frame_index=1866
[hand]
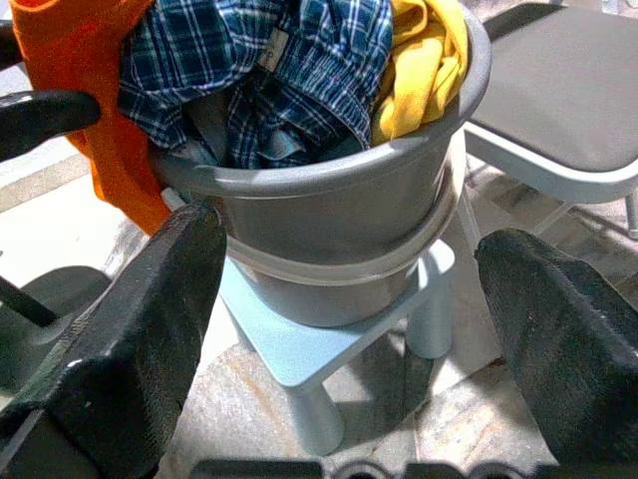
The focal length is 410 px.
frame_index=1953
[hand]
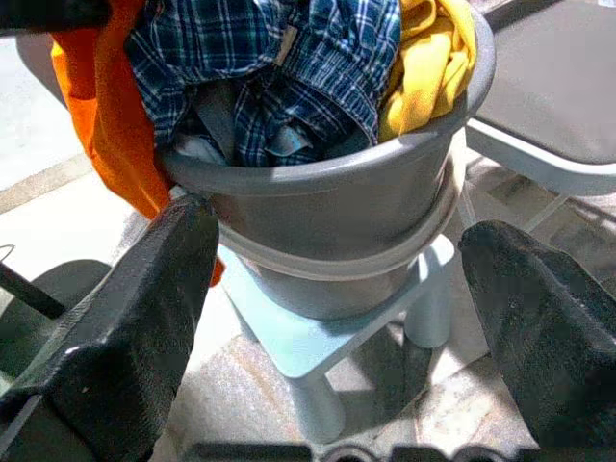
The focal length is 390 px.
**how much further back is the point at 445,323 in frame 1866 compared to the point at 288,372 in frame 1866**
15.5 cm.

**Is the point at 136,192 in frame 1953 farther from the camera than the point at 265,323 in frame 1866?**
No.

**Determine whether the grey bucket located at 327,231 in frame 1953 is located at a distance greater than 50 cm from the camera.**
No.

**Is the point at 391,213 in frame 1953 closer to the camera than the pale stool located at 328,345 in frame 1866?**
Yes.

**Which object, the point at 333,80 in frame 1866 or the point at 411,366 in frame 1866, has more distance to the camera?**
The point at 411,366 in frame 1866.

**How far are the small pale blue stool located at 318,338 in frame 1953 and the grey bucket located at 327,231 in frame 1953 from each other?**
27.0 cm.

